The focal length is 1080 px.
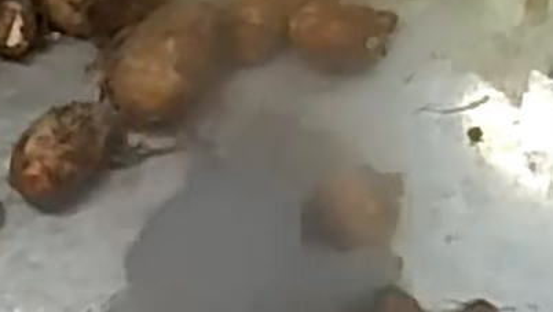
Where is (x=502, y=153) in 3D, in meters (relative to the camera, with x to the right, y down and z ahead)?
(0.128, -0.001, 0.615)

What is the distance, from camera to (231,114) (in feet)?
2.02

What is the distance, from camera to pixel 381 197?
1.860ft

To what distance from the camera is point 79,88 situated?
0.67 meters

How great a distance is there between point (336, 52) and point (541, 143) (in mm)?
127

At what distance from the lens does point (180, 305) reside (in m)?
0.53

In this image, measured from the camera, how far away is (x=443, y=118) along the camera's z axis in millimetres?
627

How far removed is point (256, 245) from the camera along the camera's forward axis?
0.54m

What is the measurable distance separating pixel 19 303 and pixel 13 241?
3.7 cm

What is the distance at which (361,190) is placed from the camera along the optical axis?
0.56m

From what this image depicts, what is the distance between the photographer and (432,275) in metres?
0.58

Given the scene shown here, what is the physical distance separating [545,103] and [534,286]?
0.11 metres

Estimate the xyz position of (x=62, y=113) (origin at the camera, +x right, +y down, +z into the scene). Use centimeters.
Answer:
(-11.8, -2.4, 59.4)

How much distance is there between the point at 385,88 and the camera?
2.107 ft

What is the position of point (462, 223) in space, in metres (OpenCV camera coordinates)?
(0.103, 0.037, 0.599)
